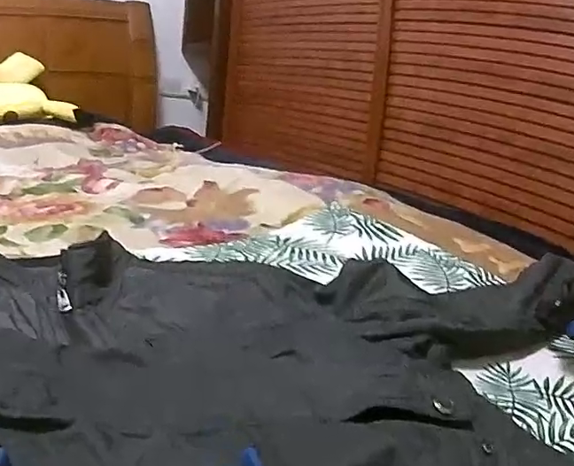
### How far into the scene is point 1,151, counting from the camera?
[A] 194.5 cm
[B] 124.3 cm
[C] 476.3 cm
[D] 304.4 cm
[B]

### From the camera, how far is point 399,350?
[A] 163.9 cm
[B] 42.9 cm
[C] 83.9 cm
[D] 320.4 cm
[B]

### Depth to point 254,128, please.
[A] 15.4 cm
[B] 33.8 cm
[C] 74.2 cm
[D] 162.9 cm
[D]

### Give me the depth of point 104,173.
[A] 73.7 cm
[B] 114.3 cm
[B]

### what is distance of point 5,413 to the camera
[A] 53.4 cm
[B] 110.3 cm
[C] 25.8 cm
[C]

